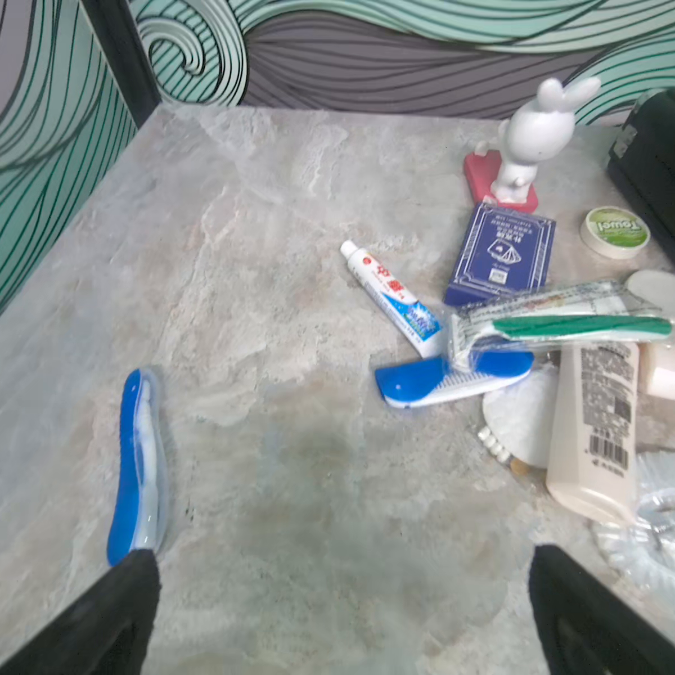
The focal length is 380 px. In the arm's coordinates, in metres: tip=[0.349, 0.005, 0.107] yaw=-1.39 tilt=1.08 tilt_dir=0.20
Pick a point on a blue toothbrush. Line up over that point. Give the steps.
Blue toothbrush: at (139, 463)
Going straight down, the gripper lands at: (347, 592)
Error right in the picture ≈ -0.113 m
Error up in the picture ≈ 0.055 m
Picture right, in the arm's axes = (cos(yaw), sin(yaw)) = (cos(-1.39), sin(-1.39)) = (0.180, -0.984)
Picture up, in the arm's axes = (-sin(yaw), cos(yaw)) = (0.984, 0.180)
Move = error right × picture right + error up × picture up = -0.113 × (0.180, -0.984) + 0.055 × (0.984, 0.180) = (0.034, 0.121) m
Target = tip + move = (0.349, 0.005) + (0.034, 0.121) = (0.383, 0.126) m
Distance to move = √(0.034² + 0.121²) = 0.126 m
Lined up already (within 0.02 m)? 0.126 ≥ 0.02, so no
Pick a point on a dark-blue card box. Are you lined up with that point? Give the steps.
Dark-blue card box: at (503, 255)
Going straight down, the gripper lands at: (347, 592)
Error right in the picture ≈ 0.113 m
Error up in the picture ≈ 0.189 m
Picture right, in the arm's axes = (cos(yaw), sin(yaw)) = (cos(-1.39), sin(-1.39)) = (0.180, -0.984)
Picture up, in the arm's axes = (-sin(yaw), cos(yaw)) = (0.984, 0.180)
Move = error right × picture right + error up × picture up = 0.113 × (0.180, -0.984) + 0.189 × (0.984, 0.180) = (0.206, -0.077) m
Target = tip + move = (0.349, 0.005) + (0.206, -0.077) = (0.555, -0.072) m
Distance to move = √(0.206² + (-0.077)²) = 0.220 m
Lined up (within 0.02 m)? 0.220 ≥ 0.02, so no
